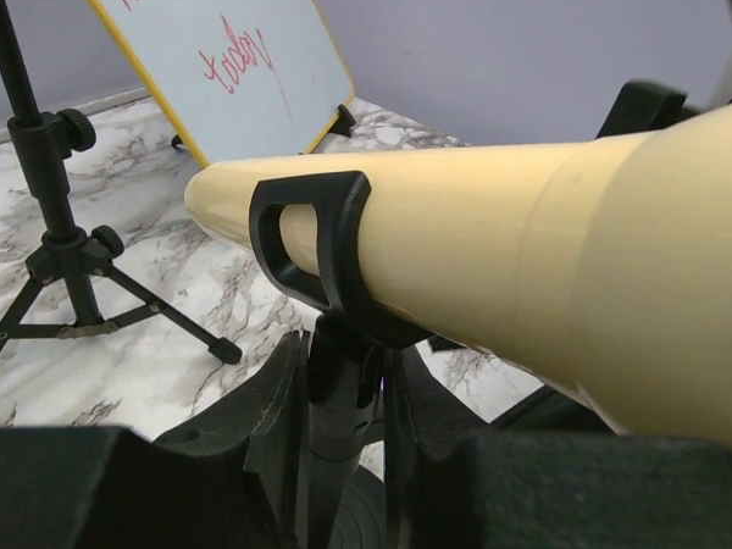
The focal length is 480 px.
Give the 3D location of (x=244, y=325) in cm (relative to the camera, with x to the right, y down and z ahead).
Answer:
(-9.3, 3.9, 36.8)

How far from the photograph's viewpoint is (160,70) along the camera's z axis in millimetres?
368

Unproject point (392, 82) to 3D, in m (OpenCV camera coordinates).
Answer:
(0.039, -0.287, 0.720)

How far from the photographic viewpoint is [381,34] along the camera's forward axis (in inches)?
27.20

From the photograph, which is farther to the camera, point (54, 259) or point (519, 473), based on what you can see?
point (54, 259)

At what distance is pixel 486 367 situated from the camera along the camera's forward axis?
1.241 feet

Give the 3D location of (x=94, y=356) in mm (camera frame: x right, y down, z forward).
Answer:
(-185, 56, 324)

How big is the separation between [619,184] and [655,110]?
0.395ft

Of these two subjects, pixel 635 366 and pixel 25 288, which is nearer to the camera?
pixel 635 366

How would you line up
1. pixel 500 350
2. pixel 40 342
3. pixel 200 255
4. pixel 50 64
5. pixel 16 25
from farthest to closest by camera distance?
pixel 50 64 → pixel 16 25 → pixel 200 255 → pixel 40 342 → pixel 500 350

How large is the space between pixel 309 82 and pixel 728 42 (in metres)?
0.46

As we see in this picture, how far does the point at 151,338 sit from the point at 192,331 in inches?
1.79

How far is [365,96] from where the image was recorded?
2.475 feet

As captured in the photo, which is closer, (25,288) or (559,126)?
(25,288)

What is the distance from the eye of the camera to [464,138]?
705mm

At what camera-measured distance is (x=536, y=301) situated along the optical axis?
74 millimetres

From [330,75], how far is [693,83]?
0.43 meters

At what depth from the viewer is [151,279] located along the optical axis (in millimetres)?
385

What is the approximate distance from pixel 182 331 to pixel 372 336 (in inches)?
11.11

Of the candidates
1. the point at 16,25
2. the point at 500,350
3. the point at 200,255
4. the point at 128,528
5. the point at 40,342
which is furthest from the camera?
the point at 16,25

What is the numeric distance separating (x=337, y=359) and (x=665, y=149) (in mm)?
81

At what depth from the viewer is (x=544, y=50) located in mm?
598

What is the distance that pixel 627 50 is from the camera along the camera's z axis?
1.822 feet
